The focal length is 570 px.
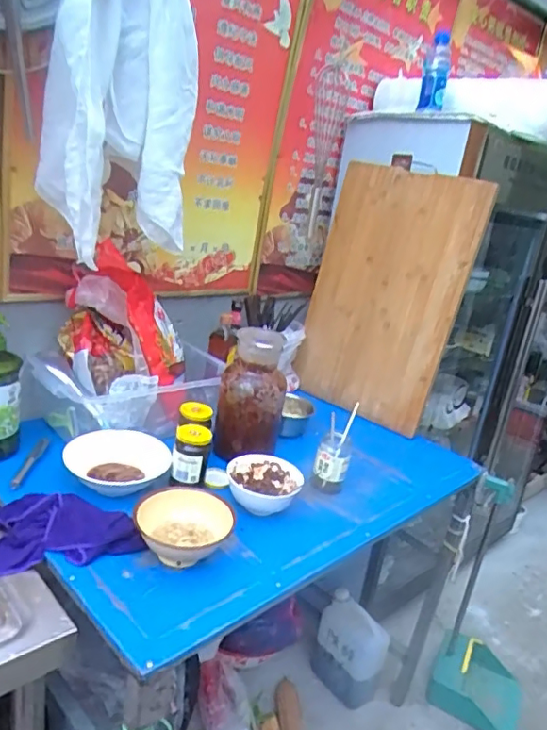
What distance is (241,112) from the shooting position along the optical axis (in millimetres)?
1367

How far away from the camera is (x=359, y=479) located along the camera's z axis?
4.045 feet

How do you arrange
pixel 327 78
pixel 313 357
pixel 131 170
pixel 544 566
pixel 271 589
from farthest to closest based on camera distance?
pixel 544 566 > pixel 313 357 > pixel 327 78 > pixel 131 170 > pixel 271 589

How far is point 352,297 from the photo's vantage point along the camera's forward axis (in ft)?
5.102

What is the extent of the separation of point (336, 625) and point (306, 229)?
1108mm

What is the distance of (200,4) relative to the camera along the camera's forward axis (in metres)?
1.218

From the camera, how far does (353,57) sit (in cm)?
152.5

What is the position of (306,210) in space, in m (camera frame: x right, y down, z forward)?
(0.092, -0.436, 1.606)

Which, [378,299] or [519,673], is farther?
[519,673]

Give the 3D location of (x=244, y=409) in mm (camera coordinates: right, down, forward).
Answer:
(-60, 93, 1175)

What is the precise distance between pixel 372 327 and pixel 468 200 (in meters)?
0.392

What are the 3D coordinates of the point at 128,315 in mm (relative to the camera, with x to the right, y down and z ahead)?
(-300, -103, 1175)

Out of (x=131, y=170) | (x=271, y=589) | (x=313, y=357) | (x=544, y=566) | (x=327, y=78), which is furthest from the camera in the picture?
(x=544, y=566)

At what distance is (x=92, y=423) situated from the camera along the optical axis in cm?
113.1

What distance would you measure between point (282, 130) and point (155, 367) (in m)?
0.748

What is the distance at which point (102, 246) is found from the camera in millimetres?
1160

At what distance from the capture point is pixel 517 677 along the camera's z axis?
5.811 ft

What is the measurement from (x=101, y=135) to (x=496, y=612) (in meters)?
2.002

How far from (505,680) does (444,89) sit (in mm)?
1716

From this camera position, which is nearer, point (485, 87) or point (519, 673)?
point (485, 87)

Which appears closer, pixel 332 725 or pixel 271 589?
pixel 271 589

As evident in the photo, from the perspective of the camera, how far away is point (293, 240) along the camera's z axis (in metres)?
1.635

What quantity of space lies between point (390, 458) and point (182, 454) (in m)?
0.550
